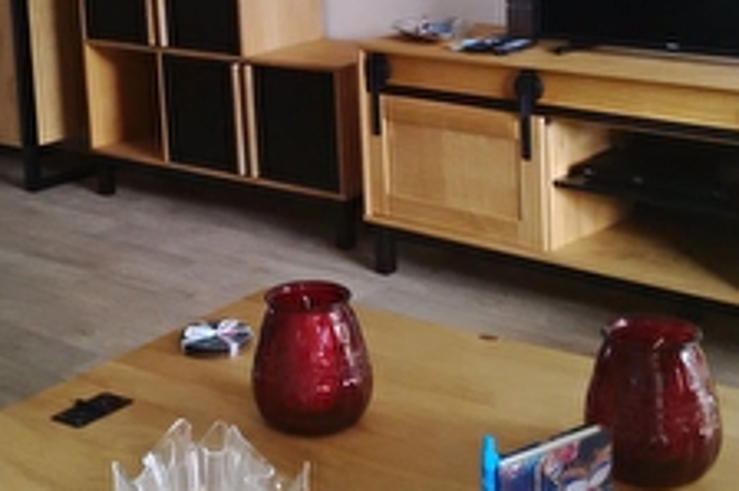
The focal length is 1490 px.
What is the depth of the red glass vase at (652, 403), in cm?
164.5
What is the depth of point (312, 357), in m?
1.591
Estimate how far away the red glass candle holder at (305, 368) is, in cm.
165.8
